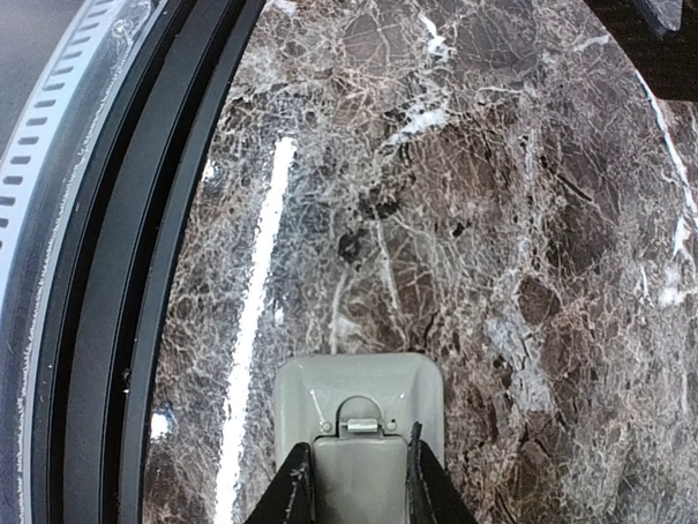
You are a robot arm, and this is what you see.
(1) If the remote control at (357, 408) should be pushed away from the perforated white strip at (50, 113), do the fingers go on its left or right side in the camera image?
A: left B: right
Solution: A
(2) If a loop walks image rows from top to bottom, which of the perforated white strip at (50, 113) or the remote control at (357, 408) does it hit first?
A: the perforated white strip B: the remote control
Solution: A
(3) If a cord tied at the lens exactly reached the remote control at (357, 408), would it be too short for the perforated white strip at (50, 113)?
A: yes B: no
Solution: A
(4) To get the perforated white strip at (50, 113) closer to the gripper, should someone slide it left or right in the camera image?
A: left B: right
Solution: B
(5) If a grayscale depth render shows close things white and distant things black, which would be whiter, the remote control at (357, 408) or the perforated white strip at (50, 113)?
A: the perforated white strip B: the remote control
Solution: B
